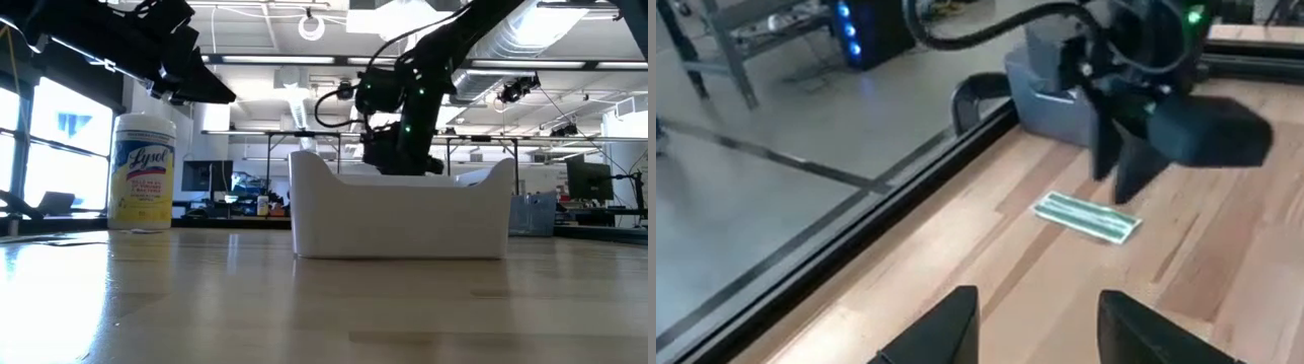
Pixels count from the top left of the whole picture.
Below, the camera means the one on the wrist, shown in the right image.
Tell me the gap between the fingertips and the green strip packet at pixel column 1091, row 217.
Answer: 34.7 cm.
